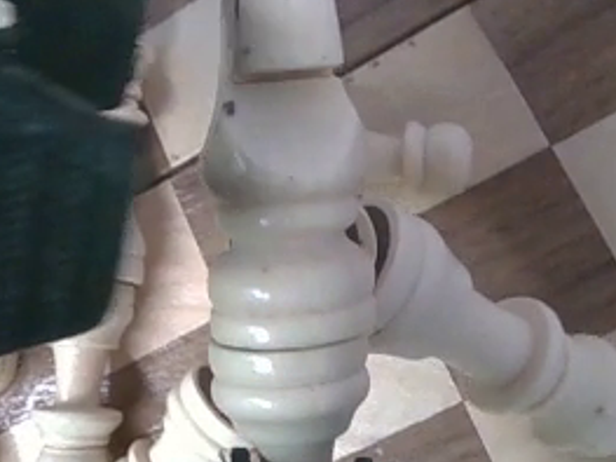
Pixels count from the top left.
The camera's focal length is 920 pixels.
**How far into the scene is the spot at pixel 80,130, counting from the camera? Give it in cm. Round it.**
around 6cm

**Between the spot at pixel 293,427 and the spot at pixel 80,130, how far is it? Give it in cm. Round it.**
around 4cm

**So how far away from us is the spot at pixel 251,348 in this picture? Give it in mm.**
around 85mm

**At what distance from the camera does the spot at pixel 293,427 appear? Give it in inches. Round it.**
around 3in

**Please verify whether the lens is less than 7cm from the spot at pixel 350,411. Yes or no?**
no

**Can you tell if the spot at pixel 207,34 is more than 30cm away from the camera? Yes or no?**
no

